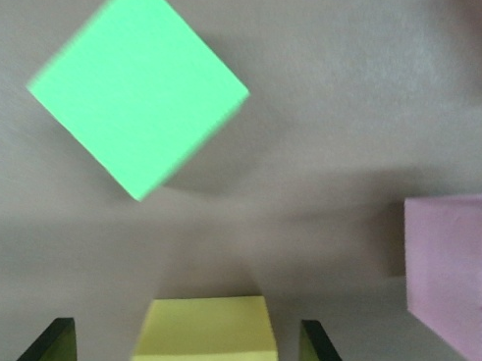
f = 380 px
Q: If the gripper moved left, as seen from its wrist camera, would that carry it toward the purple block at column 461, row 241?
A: no
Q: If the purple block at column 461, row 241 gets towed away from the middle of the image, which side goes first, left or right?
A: right
